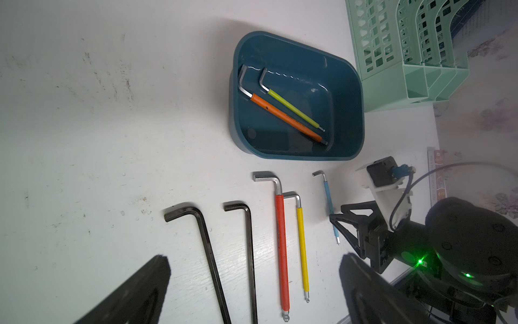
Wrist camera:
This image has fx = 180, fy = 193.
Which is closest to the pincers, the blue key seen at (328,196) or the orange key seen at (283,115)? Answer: the orange key
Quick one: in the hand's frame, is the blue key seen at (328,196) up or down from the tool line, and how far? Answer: 13.8 cm down
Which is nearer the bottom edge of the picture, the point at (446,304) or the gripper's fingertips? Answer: the point at (446,304)
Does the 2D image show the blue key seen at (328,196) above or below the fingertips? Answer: above
